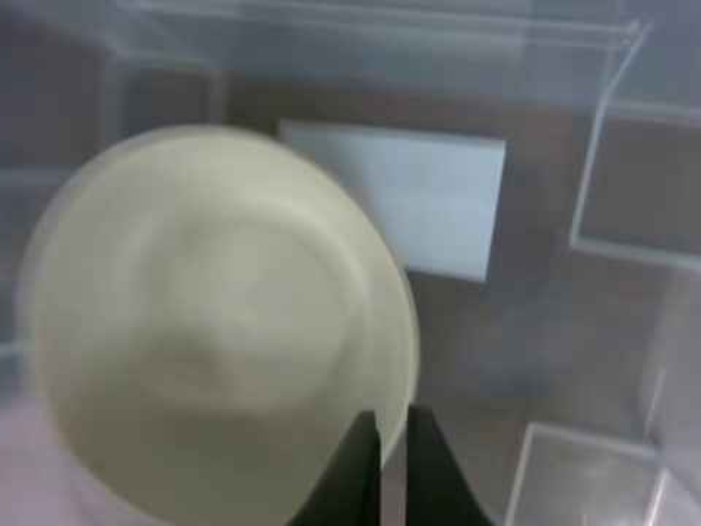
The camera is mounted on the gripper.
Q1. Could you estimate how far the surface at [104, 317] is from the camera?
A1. ~28.4 cm

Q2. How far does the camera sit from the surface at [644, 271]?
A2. ~23.6 cm

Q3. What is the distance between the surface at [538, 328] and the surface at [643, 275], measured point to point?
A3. ~6.0 cm

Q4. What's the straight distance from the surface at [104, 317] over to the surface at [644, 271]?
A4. ~30.1 cm

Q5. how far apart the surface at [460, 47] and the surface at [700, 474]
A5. ~26.3 cm

